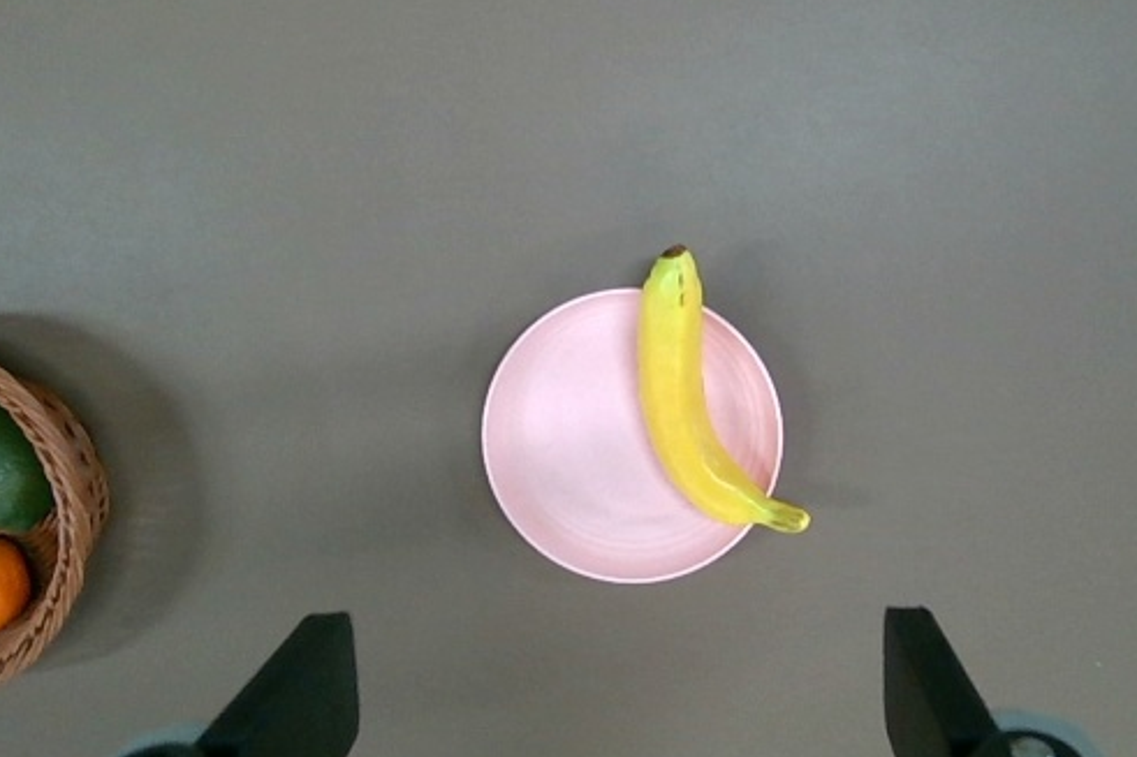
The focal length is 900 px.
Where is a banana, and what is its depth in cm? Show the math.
Pixel: (688, 401)
Edges: (644, 286), (750, 523)
Size in pixels = sqrt((750 - 644)^2 + (523 - 286)^2) = 260 px
Actual size ≈ 16.8 cm
Distance = focal length * actual size / size in pixels = 900 * 16.8 / 260 = 58.2 cm
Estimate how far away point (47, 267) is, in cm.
60.3
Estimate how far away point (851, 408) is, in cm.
60.9
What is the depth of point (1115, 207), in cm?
59.4
